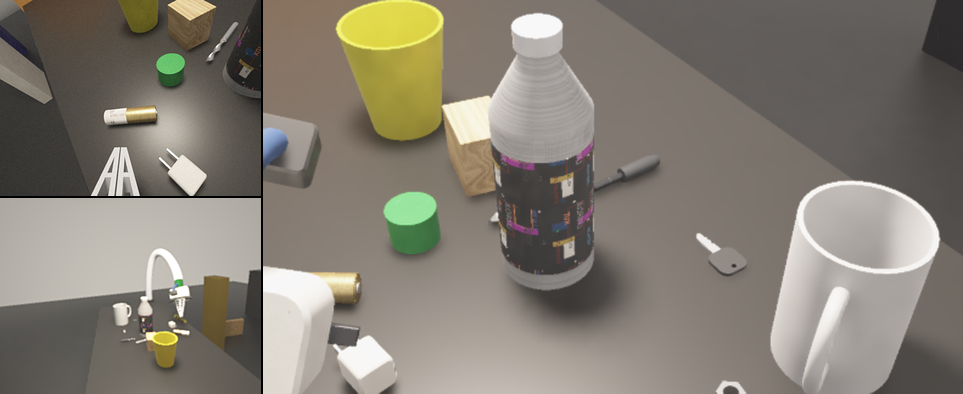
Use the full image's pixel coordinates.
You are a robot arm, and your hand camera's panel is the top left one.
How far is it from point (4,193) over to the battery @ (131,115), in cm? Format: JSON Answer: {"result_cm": 147.7}
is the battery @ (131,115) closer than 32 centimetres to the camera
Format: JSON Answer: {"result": true}
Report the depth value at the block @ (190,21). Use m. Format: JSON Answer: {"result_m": 0.185}
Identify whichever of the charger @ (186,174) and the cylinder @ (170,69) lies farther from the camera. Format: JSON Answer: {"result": "cylinder"}
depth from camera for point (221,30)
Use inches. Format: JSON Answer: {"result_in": 9.0}
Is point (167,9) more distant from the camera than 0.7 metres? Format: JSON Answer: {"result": false}
